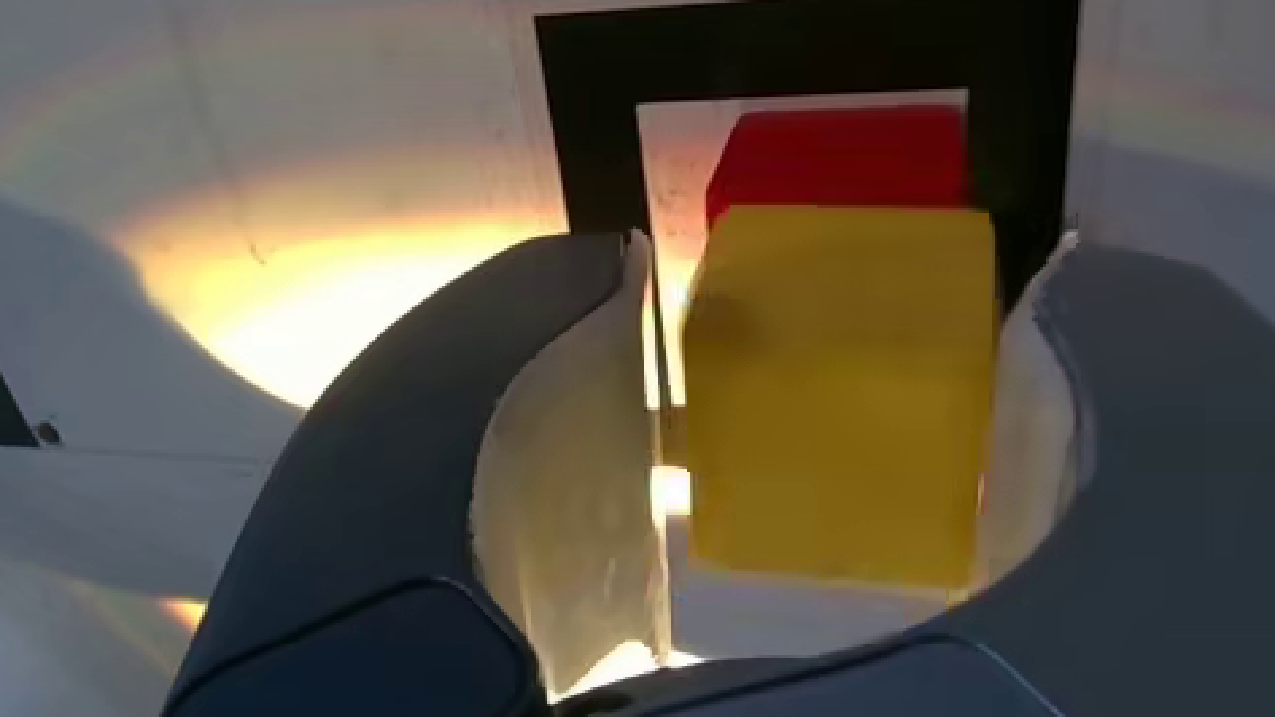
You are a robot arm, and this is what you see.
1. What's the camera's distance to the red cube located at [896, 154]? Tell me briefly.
Roughly 173 mm from the viewpoint.
